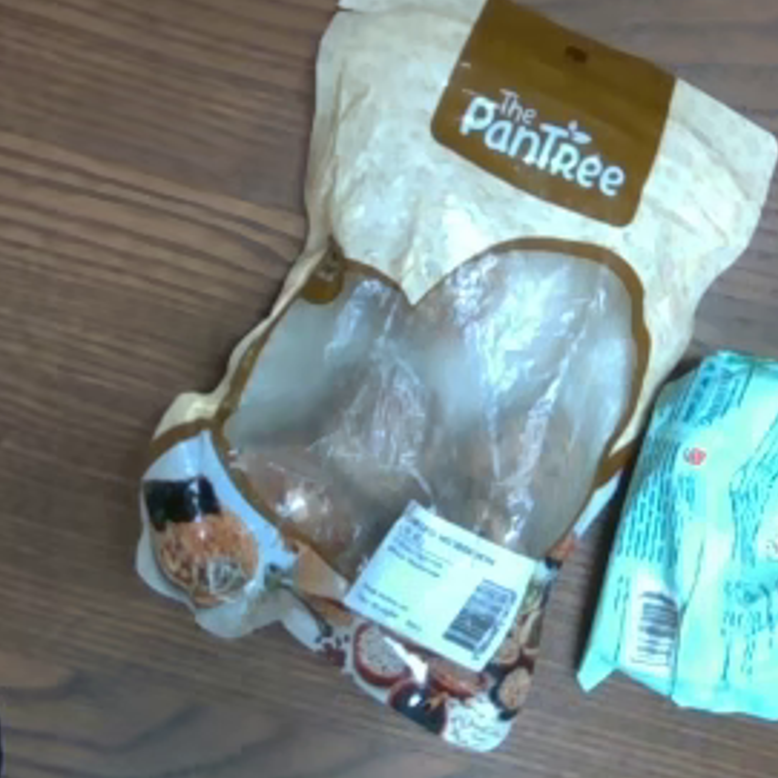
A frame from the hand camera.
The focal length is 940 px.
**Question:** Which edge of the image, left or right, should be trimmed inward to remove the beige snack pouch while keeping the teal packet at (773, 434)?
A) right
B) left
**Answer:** B) left

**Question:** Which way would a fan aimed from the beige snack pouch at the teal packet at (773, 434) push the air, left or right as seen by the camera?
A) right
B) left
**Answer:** A) right

